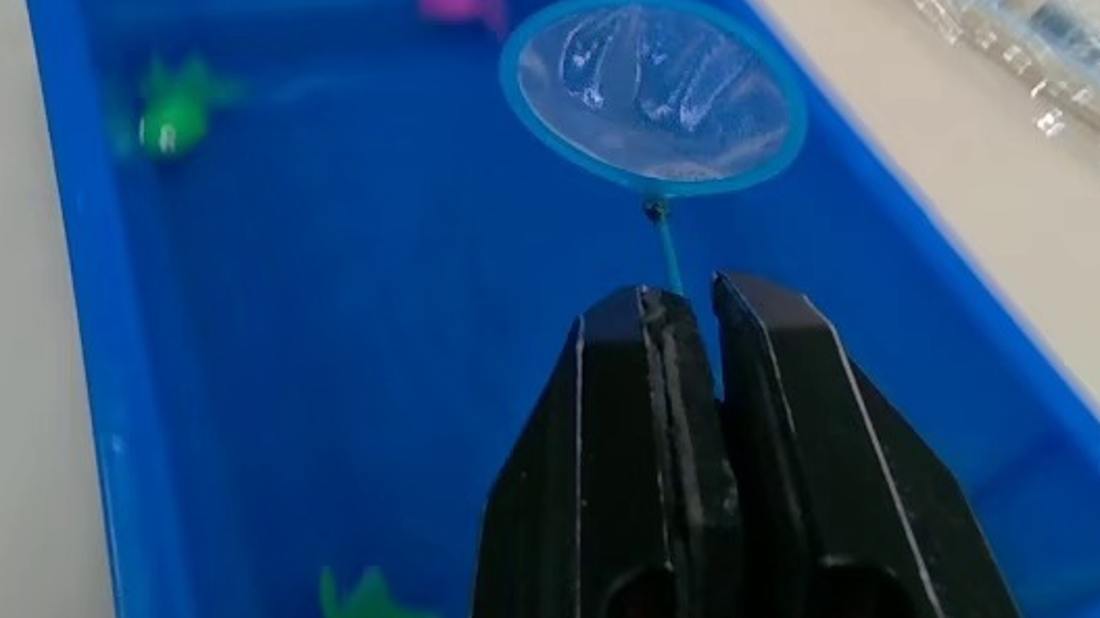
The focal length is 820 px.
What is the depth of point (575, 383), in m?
0.070
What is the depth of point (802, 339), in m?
0.073
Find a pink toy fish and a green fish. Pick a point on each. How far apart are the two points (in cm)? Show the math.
Pink toy fish: pixel (451, 3), depth ~ 31.1 cm
Green fish: pixel (182, 97), depth ~ 26.0 cm
Offset across the image ~ 8.8 cm
Depth offset = 31.1 - 26.0 = 5.1 cm
Distance = sqrt(offset across the image**2 + depth offset**2) = sqrt(8.8**2 + 5.1**2) = 10.2 cm
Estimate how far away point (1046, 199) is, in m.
0.343
